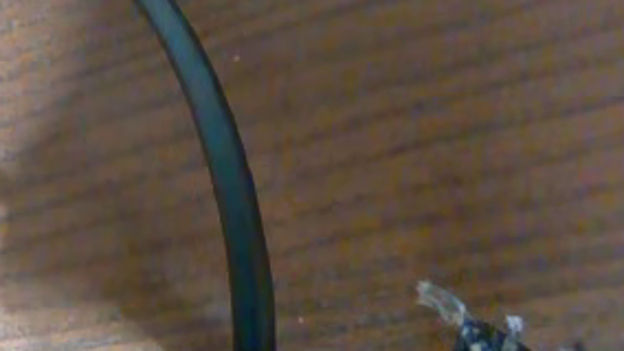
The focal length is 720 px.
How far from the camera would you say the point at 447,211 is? Close to 11 cm.
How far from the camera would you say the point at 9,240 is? Close to 12 cm.
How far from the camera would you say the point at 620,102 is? Close to 11 cm.
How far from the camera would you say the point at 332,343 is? Close to 11 cm.
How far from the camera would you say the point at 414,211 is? Close to 11 cm.
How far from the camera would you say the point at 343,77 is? Close to 11 cm.
